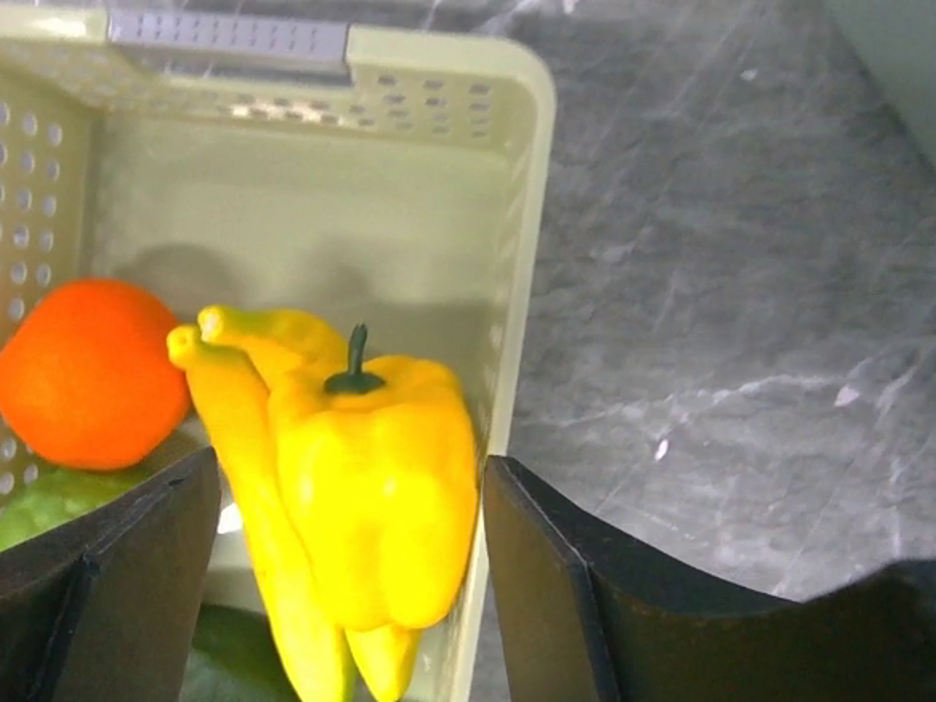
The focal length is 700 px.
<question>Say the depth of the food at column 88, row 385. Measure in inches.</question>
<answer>10 in</answer>
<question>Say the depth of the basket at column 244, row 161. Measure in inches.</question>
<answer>12 in</answer>
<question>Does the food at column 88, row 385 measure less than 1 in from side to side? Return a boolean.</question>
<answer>False</answer>
